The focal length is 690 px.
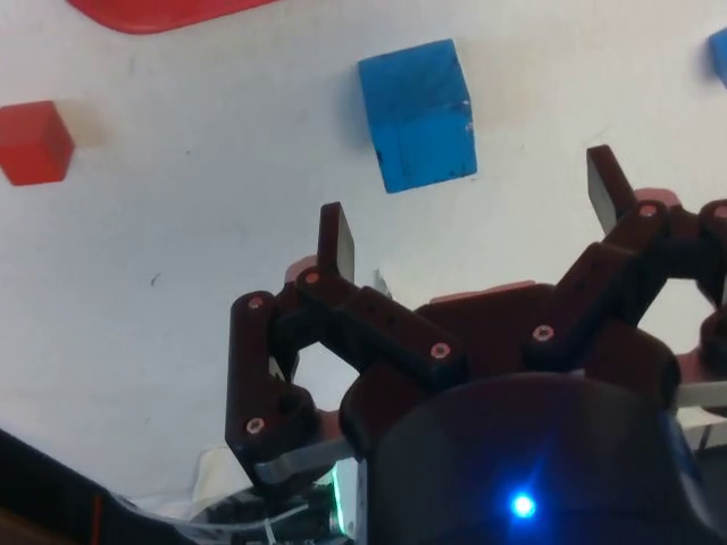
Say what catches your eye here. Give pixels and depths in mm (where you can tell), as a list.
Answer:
- small red cube (33, 142): 336 mm
- red tray (148, 10)
- blue cube (418, 116): 321 mm

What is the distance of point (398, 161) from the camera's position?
1.120 feet

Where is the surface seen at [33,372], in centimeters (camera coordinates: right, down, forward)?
(-26.3, 7.0, 55.2)

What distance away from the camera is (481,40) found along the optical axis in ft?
1.145

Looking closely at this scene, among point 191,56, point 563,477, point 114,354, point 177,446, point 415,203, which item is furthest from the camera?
point 177,446

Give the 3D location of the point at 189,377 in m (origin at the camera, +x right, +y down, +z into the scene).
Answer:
(-0.148, 0.078, 0.582)

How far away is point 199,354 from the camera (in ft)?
1.824

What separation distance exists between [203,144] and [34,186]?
0.102 meters

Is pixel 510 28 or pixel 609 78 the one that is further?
pixel 609 78

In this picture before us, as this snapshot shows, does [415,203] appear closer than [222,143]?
No

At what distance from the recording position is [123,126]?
1.212 ft

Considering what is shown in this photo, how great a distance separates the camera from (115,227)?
16.93 inches

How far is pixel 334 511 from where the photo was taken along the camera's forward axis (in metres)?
0.802

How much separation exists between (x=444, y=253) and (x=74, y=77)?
25.5 cm

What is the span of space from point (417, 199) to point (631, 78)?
5.43 inches

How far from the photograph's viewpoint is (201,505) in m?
0.784

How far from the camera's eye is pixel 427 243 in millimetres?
471

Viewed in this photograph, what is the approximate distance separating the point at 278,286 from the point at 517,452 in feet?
1.289
